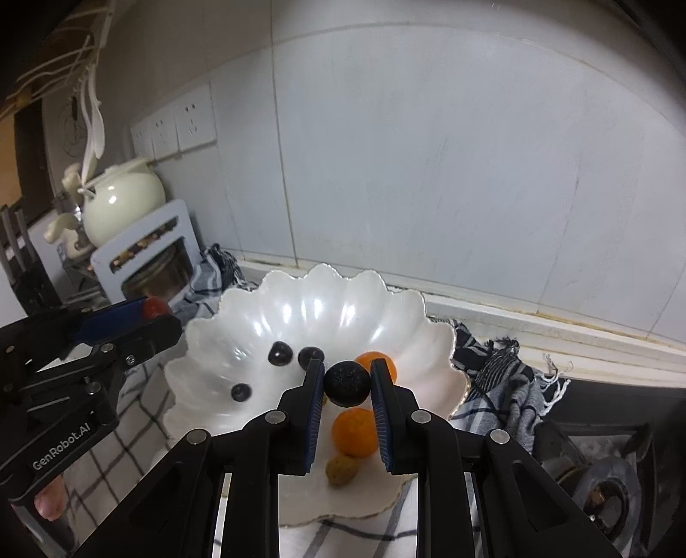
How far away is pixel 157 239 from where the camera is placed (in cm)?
31.6

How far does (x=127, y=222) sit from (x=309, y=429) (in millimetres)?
394

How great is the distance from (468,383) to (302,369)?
0.176 m

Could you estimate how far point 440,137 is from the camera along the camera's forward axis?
0.211m

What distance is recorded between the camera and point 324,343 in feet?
1.017

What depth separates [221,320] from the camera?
283mm

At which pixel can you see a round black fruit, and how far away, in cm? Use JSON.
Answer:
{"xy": [346, 383], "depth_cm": 10.9}

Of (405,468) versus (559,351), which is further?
(559,351)

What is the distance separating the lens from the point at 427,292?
0.329 m

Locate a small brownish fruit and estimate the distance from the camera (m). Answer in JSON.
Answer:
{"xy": [342, 470], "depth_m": 0.175}

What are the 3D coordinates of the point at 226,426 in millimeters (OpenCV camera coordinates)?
(-120, 130, 220)

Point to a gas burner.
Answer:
[609, 485]

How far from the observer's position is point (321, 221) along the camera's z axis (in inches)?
12.63

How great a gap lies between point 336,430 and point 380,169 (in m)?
0.256

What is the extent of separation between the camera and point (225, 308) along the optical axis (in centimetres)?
28.9

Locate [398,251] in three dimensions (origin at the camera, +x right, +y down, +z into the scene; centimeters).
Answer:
(6.1, -5.2, 30.9)

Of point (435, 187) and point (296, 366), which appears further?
point (296, 366)

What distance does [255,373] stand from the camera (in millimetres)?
278

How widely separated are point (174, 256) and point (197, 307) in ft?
0.328

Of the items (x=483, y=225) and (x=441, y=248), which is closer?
(x=483, y=225)
